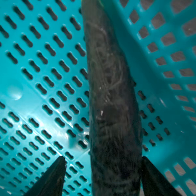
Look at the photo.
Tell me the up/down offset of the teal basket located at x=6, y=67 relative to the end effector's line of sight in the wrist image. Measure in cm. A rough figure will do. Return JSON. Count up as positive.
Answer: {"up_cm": 7}
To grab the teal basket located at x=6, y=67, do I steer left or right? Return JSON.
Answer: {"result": "left"}
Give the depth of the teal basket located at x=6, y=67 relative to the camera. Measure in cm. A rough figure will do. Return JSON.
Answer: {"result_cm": 9}
